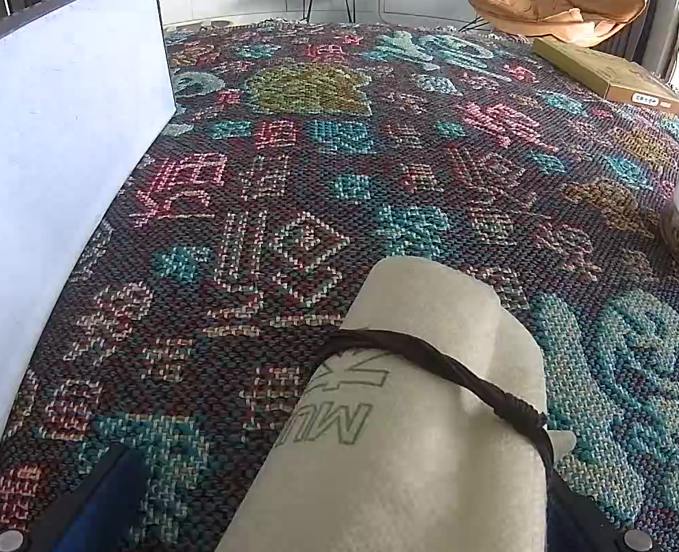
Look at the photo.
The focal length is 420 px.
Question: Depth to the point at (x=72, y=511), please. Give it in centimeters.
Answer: 6.5 centimeters

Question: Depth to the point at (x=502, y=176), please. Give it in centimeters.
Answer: 20.9 centimeters

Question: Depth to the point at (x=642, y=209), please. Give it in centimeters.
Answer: 20.5 centimeters

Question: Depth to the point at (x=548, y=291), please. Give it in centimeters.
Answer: 15.5 centimeters

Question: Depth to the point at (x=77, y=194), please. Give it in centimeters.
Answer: 14.8 centimeters

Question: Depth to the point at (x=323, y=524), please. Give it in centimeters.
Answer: 6.0 centimeters

